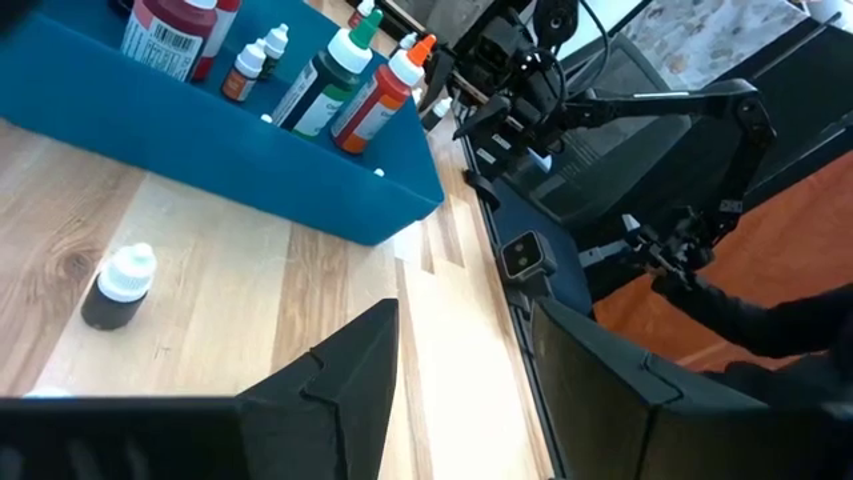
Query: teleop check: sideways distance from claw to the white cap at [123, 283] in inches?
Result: left 5.1
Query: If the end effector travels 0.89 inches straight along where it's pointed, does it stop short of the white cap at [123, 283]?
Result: yes
